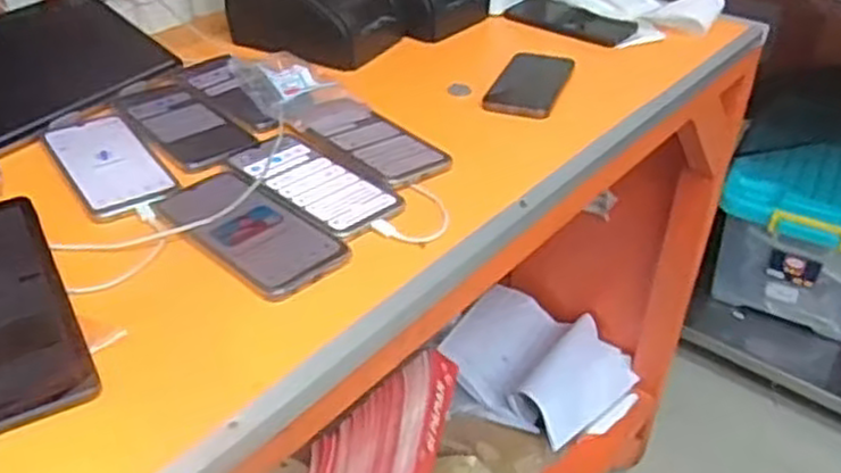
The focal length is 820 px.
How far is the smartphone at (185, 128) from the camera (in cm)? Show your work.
Edge pixels: (115, 104), (256, 143)
Actual size across the view: about 14.5 cm
Size in pixels = sqrt((256 - 115)^2 + (143 - 104)^2) = 146 px
Depth = focal length * actual size / size in pixels = 820 * 14.5 / 146 = 81.4 cm
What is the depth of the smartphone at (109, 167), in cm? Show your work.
Edge pixels: (74, 125), (131, 210)
Actual size across the view: about 9.4 cm
Size in pixels = sqrt((131 - 74)^2 + (210 - 125)^2) = 102 px
Depth = focal length * actual size / size in pixels = 820 * 9.4 / 102 = 75.6 cm
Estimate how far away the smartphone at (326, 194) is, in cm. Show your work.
Edge pixels: (228, 160), (401, 206)
Actual size across the view: about 15.8 cm
Size in pixels = sqrt((401 - 228)^2 + (206 - 160)^2) = 179 px
Depth = focal length * actual size / size in pixels = 820 * 15.8 / 179 = 72.4 cm
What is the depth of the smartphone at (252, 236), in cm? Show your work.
Edge pixels: (155, 207), (349, 255)
Actual size across the view: about 16.2 cm
Size in pixels = sqrt((349 - 155)^2 + (255 - 207)^2) = 200 px
Depth = focal length * actual size / size in pixels = 820 * 16.2 / 200 = 66.4 cm
